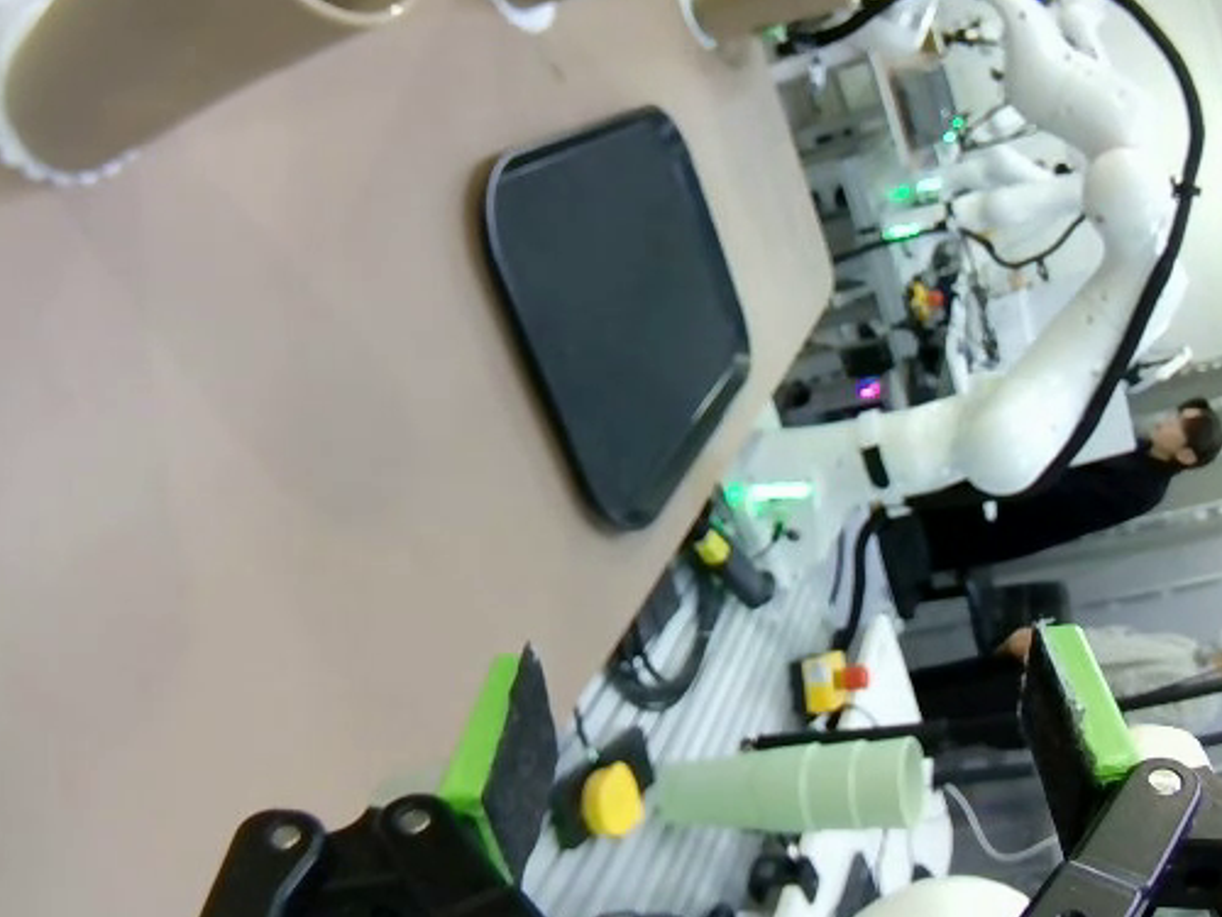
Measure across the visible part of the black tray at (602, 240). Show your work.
Physical size ≈ 26.2 cm
Opposite edges: (564, 139), (683, 473)
Size in the image = √((683 - 564)² + (473 - 139)²) = 355 px
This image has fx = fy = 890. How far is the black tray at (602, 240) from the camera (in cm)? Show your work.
Depth = focal length × physical size / size in the image = 890 × 26.2 / 355 = 65.7 cm
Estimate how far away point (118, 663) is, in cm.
25.4
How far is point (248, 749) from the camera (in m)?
0.296
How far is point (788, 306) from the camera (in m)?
1.017
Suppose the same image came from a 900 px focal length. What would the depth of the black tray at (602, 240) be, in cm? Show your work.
Depth = focal length × physical size / size in the image = 900 × 26.2 / 355 = 66.4 cm
